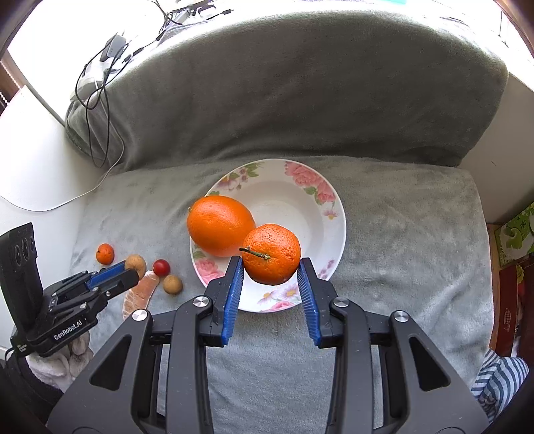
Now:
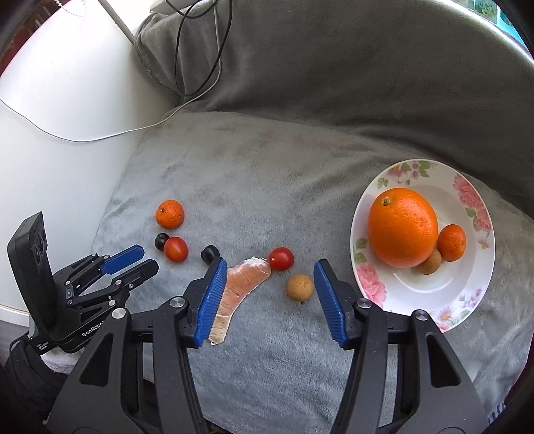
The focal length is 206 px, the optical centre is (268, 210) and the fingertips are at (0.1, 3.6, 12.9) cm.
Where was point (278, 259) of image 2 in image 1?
[156, 267]
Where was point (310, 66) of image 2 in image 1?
[164, 123]
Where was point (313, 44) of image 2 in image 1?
[157, 108]
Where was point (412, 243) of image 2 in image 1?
[208, 234]
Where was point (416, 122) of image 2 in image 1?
[255, 131]
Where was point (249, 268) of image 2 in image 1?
[144, 278]
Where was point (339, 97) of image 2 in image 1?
[194, 137]
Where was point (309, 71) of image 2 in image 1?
[166, 126]
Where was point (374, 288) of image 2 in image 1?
[212, 275]
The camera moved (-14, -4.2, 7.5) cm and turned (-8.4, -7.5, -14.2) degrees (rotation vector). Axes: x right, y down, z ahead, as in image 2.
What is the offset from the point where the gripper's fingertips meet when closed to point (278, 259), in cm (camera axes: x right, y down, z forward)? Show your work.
Same point in image 1: (156, 267)
Lens distortion: too large to triangulate
Depth ≈ 19.4 cm
Right of the camera = (x − centre x) × depth / focal length = (278 − 268) × 19.4 / 206 = 0.9 cm
Down from the camera = (y − centre y) × depth / focal length = (259 − 210) × 19.4 / 206 = 4.6 cm
Offset = (right, down, depth) − fingertips = (0.9, 4.6, 19.4) − (0.1, 3.6, 12.9) = (0.8, 1.0, 6.5) cm
Would closing now pinch that exact spot? no
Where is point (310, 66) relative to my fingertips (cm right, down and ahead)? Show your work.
Same point in image 1: (164, 123)
Lens distortion: too large to triangulate
Depth ≈ 20.0 cm
Right of the camera ≈ 5.1 cm
Down from the camera ≈ -17.4 cm
Offset = (right, down, depth) − fingertips = (5.1, -17.4, 20.0) − (0.1, 3.6, 12.9) = (5.0, -21.0, 7.1) cm
Would closing now pinch that exact spot? no
